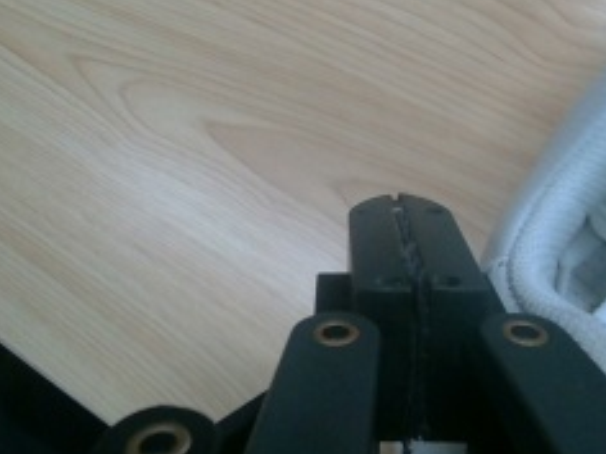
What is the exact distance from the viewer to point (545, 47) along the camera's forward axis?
22.3 cm

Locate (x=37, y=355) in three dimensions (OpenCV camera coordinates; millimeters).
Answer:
(-83, 40, 183)

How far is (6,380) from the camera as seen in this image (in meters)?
0.18

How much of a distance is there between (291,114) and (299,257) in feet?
0.20

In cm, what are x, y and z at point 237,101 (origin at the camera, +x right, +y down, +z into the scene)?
(-2.6, -5.0, 22.4)

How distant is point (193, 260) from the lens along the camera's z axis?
19.3 cm

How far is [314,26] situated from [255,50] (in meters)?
0.03

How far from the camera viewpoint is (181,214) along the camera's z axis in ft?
0.66

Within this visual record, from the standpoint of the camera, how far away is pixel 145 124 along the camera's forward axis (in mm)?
222

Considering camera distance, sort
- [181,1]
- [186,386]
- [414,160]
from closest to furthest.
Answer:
[186,386] < [414,160] < [181,1]

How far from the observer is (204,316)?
183mm

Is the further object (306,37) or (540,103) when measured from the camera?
(306,37)

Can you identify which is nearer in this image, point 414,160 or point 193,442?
point 193,442

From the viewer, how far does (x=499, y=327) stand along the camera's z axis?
7.2 centimetres

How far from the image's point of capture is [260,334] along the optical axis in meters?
0.18

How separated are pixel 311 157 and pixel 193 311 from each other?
0.229 ft

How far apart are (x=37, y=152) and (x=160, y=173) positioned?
50 mm

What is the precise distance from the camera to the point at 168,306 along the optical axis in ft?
0.61

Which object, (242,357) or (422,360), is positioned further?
(242,357)

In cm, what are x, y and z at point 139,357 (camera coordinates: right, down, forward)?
(-5.0, 4.1, 17.9)

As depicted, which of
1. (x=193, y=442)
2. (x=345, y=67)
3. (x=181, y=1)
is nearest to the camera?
(x=193, y=442)

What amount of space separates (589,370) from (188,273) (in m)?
0.15

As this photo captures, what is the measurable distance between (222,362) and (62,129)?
0.381ft
